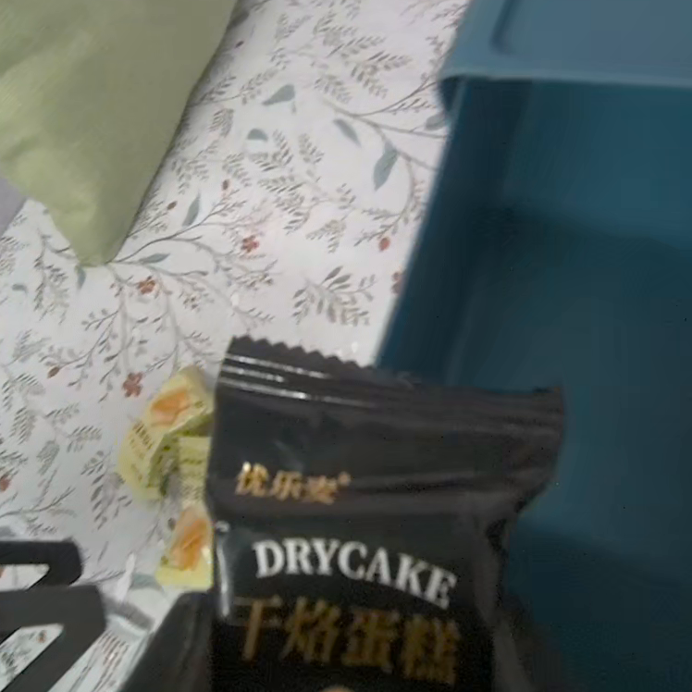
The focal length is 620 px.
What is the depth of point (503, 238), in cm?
21.4
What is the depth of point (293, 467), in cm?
8.3
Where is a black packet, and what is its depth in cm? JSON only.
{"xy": [376, 480], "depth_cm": 8.3}
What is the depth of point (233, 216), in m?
0.489
